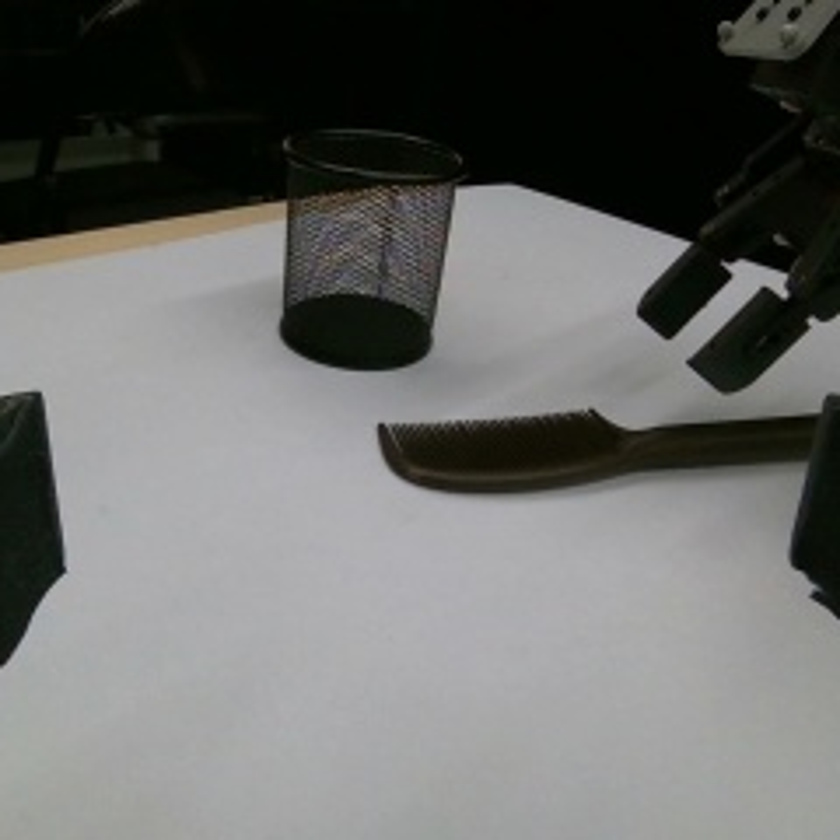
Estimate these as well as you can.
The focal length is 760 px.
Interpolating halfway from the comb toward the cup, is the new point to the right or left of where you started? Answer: left
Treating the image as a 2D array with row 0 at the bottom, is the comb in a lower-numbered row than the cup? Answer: yes
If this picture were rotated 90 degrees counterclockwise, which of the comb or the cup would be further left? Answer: the cup
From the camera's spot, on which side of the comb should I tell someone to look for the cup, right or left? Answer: left
